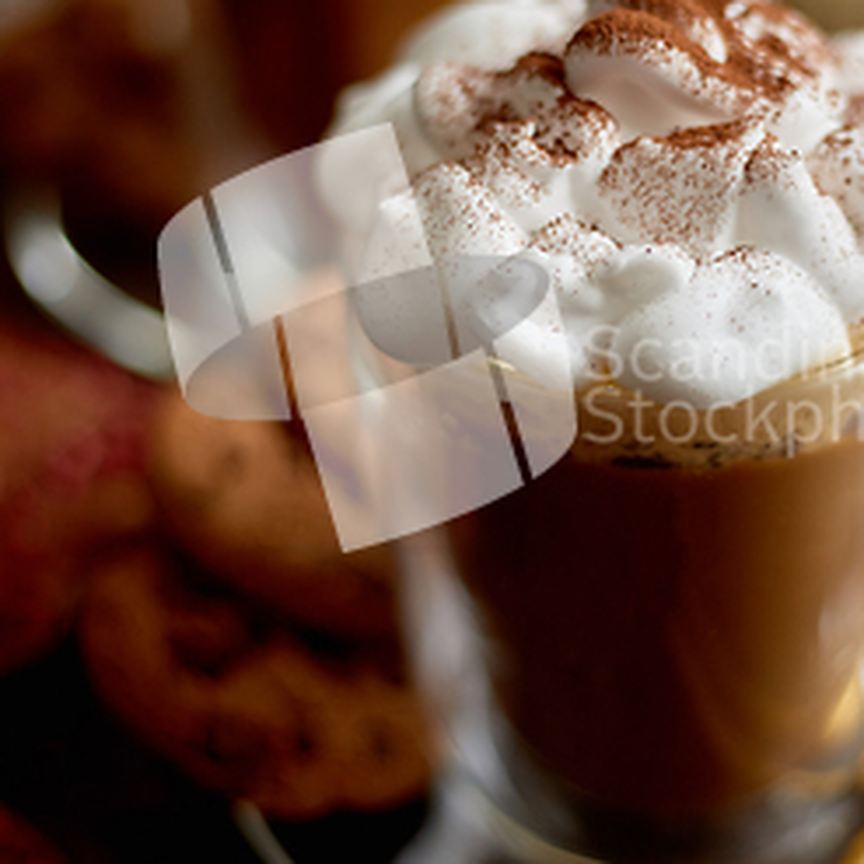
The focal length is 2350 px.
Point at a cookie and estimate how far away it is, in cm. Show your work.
Location: (246, 694)
Endpoints: (89, 603), (421, 788)
Size in pixels = √((421 - 89)² + (788 - 603)²) = 380 px
Physical size ≈ 5.2 cm
Depth = focal length × physical size / size in pixels = 2350 × 5.2 / 380 = 32.2 cm
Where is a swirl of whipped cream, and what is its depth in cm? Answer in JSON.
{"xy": [683, 169], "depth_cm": 28.3}
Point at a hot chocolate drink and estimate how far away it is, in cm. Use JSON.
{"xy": [690, 365], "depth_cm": 27.0}
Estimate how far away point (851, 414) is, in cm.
28.9
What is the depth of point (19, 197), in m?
0.430
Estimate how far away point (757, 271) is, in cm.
27.7
